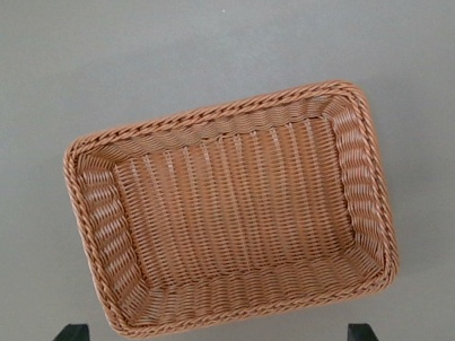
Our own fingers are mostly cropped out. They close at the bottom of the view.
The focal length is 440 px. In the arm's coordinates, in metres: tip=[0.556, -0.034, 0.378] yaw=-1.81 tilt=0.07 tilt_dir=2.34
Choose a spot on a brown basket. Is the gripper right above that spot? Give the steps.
Brown basket: at (239, 209)
Going straight down, the gripper lands at: (251, 173)
Offset right in the image ≈ -0.016 m
Offset up in the image ≈ -0.046 m
Image right, in the arm's axes = (cos(yaw), sin(yaw)) = (cos(-1.81), sin(-1.81)) = (-0.237, -0.972)
Image up, in the arm's axes = (-sin(yaw), cos(yaw)) = (0.972, -0.237)
Move = offset right · image right + offset up · image up = -0.016 · (-0.237, -0.972) + (-0.046) · (0.972, -0.237) = (-0.041, 0.026) m
New position = tip + move = (0.556, -0.034) + (-0.041, 0.026) = (0.515, -0.008) m
Distance to move = √((-0.041)² + 0.026²) = 0.049 m
Lined up (within 0.02 m)? 0.049 ≥ 0.02, so no
